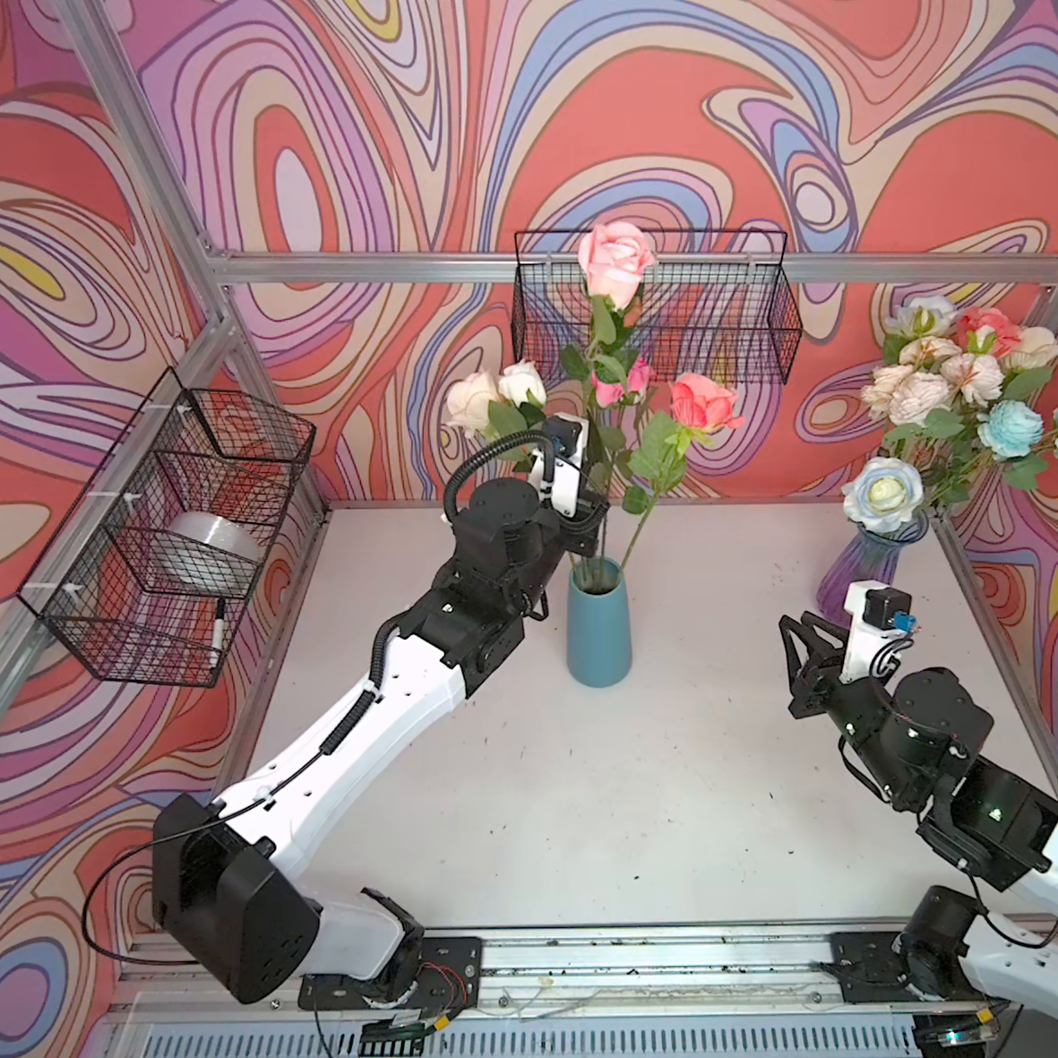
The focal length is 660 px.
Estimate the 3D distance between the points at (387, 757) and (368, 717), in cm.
3.8
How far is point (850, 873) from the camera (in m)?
0.833
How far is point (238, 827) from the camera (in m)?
0.412
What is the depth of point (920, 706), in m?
0.505
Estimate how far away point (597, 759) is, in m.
0.920
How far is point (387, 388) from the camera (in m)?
1.089
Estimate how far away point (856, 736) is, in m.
0.587
